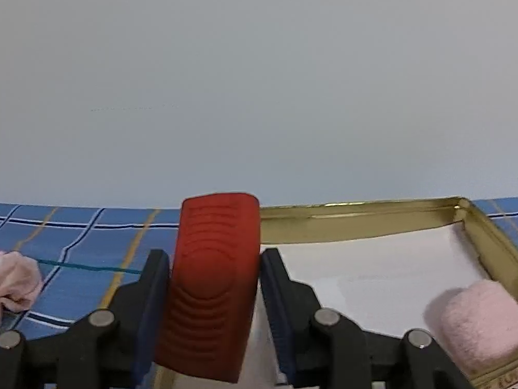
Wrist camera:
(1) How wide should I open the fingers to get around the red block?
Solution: 0.032 m.
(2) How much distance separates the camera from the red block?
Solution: 0.107 m.
